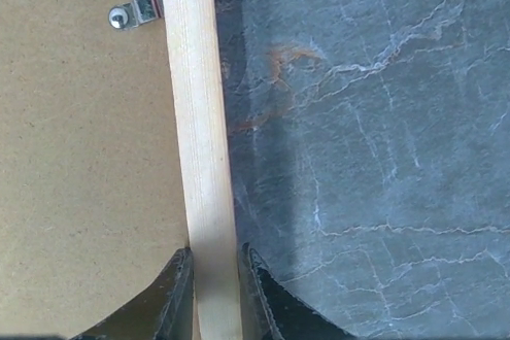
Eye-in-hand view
Is my end effector aligned on the small metal clip near (138, 12) inside 4 cm?
A) Yes
B) No
B
Quick check: fingertips to the small metal clip near (138, 12), along the approach axis, how far?
A) 9.0 cm
B) 13.9 cm
C) 5.9 cm
D) 21.4 cm
C
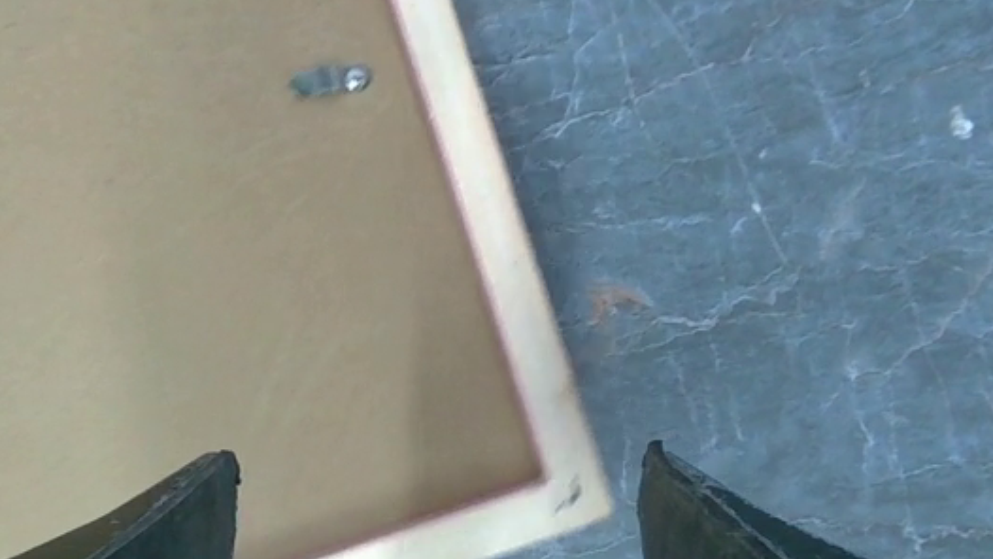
Quick check: fingertips to the brown backing board near (46, 265), along the approach axis, how far?
A) 6.2 cm
B) 4.1 cm
C) 9.4 cm
C
